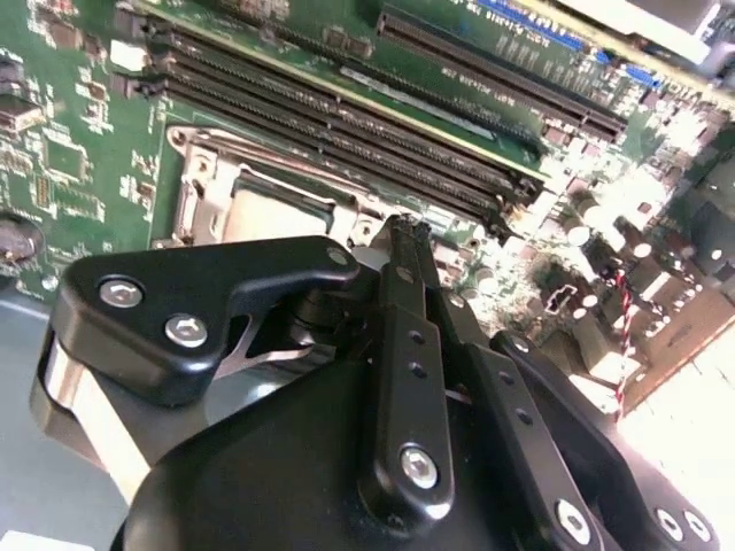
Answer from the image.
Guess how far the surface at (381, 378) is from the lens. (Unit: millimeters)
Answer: about 78 millimeters
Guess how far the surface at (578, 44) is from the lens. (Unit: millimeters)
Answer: about 146 millimeters
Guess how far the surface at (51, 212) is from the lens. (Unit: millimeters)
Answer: about 208 millimeters
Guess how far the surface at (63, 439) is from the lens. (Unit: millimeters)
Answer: about 81 millimeters
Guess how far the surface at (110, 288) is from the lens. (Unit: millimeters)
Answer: about 73 millimeters
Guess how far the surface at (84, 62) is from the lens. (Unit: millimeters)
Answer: about 168 millimeters
